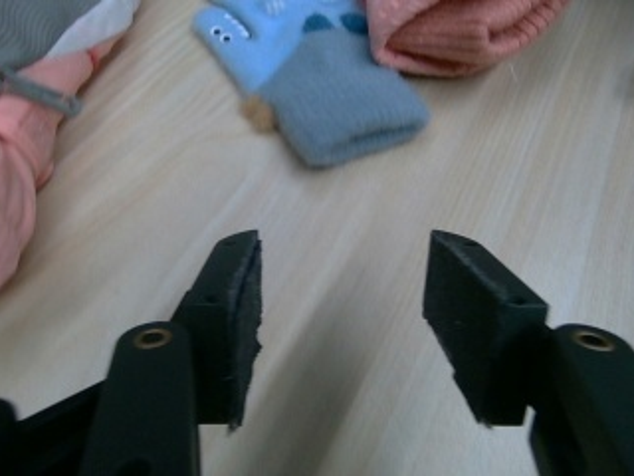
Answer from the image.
Prompt: Checking: how far is the spot at (x=143, y=145) from my camera right now?
Response: From where the picture was taken, the spot at (x=143, y=145) is about 16.6 cm away.

Prompt: Depth to the spot at (x=349, y=82), please.
Response: In this image, the depth of the spot at (x=349, y=82) is roughly 16.9 cm.

Prompt: What's the depth to the spot at (x=428, y=310)?
Response: Relative to the camera, the spot at (x=428, y=310) sits at a depth of 10.1 cm.

Prompt: Could you estimate how far the spot at (x=357, y=286) is from the camera?
Response: Along the camera's viewing axis, the spot at (x=357, y=286) is 14.5 cm out.

Prompt: Quick one: depth of the spot at (x=209, y=310)?
Response: The spot at (x=209, y=310) is at a depth of 7.1 cm.

Prompt: The spot at (x=209, y=310) is how far from the spot at (x=355, y=268)?
Response: The spot at (x=355, y=268) and the spot at (x=209, y=310) are 8.3 cm apart.

